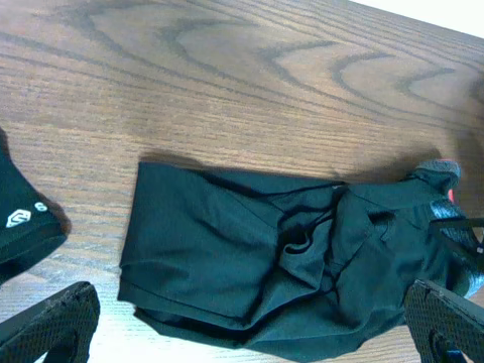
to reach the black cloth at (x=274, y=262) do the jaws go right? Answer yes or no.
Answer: Yes.
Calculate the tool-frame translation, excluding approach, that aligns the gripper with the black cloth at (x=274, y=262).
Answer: 23 millimeters to the right, 166 millimeters down.
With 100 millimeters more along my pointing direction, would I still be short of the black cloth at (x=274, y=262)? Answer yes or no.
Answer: Yes.
